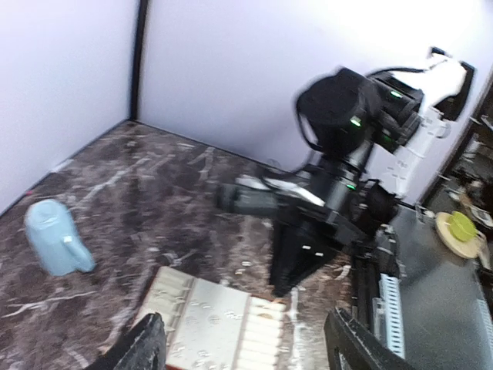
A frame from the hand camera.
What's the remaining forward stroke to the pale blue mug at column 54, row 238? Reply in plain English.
The approach depth from the fingertips to the pale blue mug at column 54, row 238 is about 19.0 cm.

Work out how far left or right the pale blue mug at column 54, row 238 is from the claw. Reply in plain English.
The side offset from the fingertips to the pale blue mug at column 54, row 238 works out to 27.1 cm left.

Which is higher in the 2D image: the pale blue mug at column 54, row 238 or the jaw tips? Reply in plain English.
In the 2D image, the pale blue mug at column 54, row 238 appears higher than the jaw tips.

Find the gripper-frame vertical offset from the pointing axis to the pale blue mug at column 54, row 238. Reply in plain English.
The up/down offset of the pale blue mug at column 54, row 238 from the tool axis, in the gripper's frame, is 10.8 cm down.

